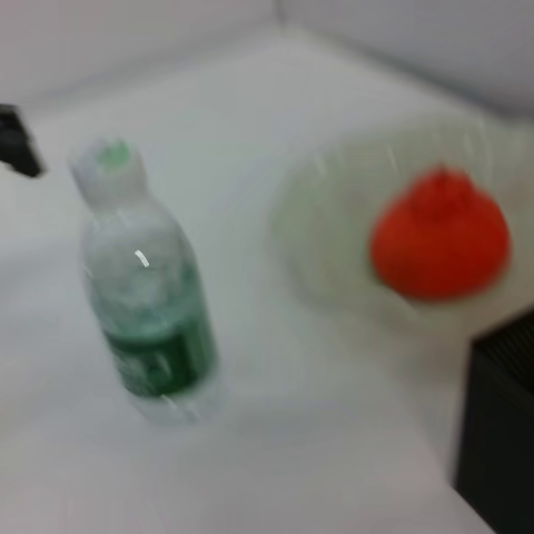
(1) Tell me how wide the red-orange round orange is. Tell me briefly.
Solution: Around 3.1 inches, I'd say.
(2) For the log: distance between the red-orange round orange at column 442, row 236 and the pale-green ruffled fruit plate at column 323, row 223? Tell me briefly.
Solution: Straight line: 4.4 inches.
